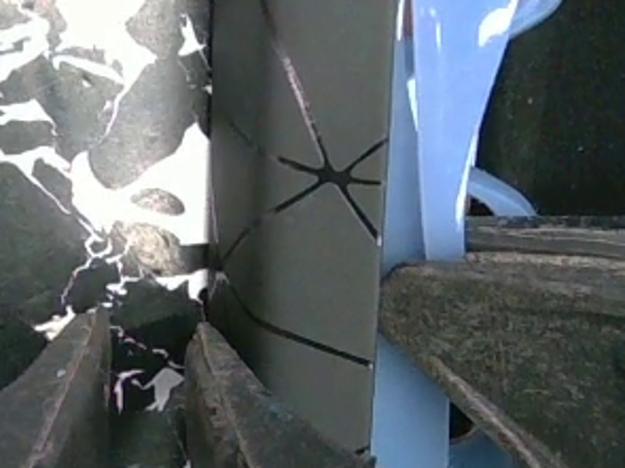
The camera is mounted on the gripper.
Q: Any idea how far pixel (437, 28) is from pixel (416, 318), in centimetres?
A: 4.2 centimetres
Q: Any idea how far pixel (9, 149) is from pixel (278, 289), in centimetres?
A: 5.1 centimetres
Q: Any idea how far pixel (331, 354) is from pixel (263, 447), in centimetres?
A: 4.9 centimetres
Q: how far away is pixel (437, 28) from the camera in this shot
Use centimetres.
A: 12.4 centimetres
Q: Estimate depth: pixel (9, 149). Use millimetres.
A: 134 millimetres
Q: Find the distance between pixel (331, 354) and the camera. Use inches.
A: 5.3 inches
